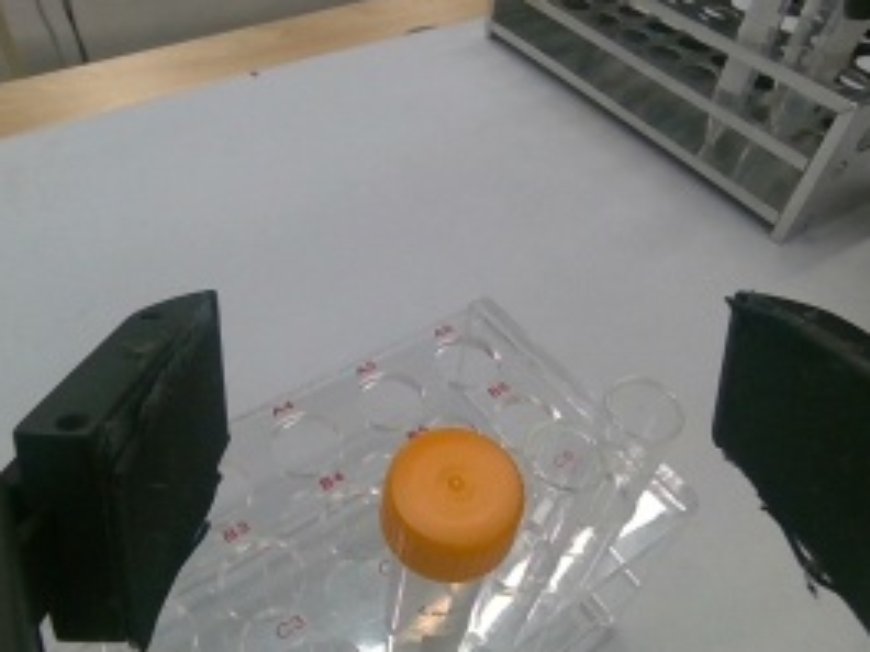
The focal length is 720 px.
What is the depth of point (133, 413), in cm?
7.1
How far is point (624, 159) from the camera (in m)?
0.382
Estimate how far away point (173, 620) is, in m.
0.141
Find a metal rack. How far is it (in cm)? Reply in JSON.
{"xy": [634, 1], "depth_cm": 36.4}
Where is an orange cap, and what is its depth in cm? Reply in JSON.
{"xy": [453, 489], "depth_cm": 10.4}
